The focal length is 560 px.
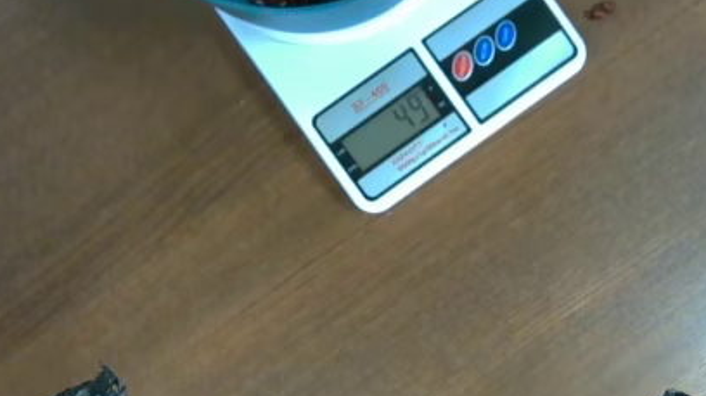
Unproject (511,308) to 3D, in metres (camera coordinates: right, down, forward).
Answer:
(0.088, 0.061, 0.303)

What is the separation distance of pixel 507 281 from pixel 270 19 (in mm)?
181

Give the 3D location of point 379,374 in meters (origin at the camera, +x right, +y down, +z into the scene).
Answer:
(0.015, 0.097, 0.306)

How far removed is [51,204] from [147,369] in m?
0.112

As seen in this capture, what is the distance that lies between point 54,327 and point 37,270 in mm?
35

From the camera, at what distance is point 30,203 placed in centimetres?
34.1

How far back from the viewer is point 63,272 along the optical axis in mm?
333

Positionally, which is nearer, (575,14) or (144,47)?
(575,14)

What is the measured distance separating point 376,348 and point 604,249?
0.138 m

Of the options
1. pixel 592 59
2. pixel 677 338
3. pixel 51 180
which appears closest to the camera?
pixel 677 338

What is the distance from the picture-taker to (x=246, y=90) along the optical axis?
1.101 feet

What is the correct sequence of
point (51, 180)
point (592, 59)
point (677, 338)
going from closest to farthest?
point (677, 338) → point (592, 59) → point (51, 180)

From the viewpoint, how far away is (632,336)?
293mm

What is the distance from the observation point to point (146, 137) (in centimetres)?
33.9

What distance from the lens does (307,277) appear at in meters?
0.317

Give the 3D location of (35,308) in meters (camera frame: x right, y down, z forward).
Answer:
(-0.181, 0.064, 0.332)

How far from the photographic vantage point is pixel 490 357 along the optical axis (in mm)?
301

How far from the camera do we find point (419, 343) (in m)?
0.306

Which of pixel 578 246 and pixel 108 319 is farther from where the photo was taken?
pixel 108 319

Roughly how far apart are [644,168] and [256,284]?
0.746ft

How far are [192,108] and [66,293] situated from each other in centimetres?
12.8

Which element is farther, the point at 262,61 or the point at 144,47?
the point at 144,47

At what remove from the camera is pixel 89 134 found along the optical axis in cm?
34.3
